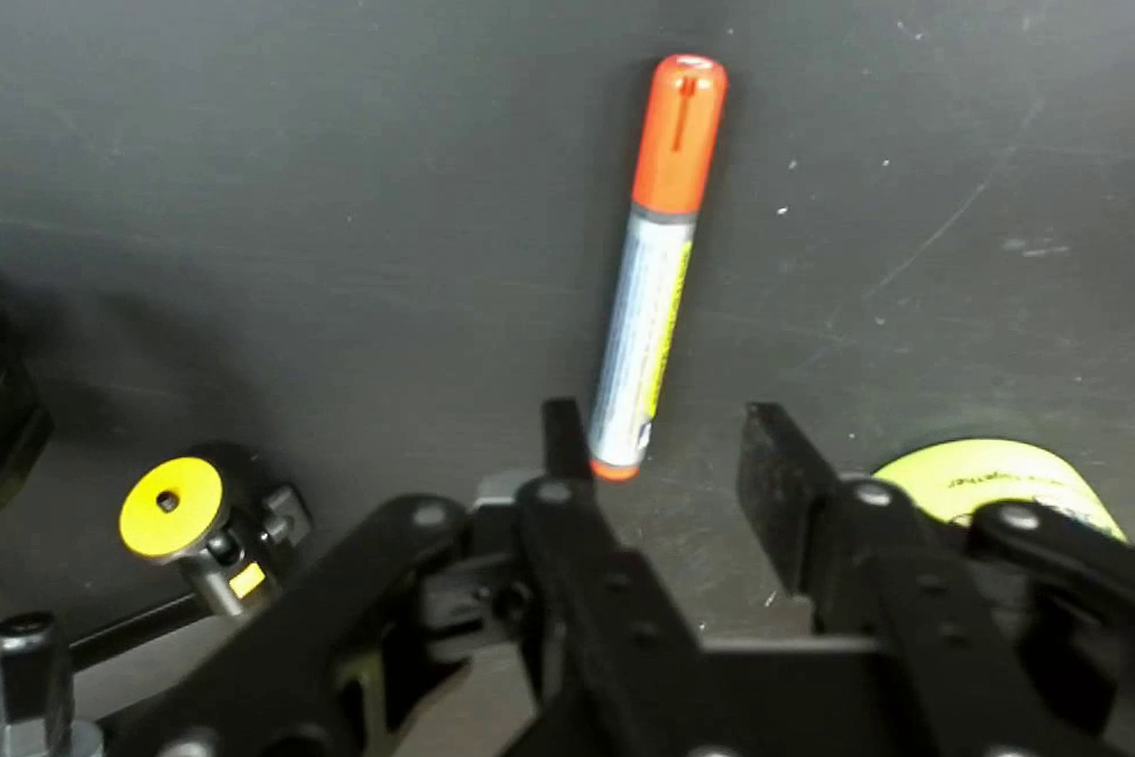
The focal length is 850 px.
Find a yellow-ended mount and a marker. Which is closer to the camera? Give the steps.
Yellow-ended mount: at (174, 512), depth ~ 26.6 cm
Marker: at (687, 95), depth ~ 20.7 cm
Depths: 20.7 < 26.6
Answer: marker
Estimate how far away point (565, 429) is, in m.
0.152
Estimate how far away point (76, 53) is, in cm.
22.7
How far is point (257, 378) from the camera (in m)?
0.283
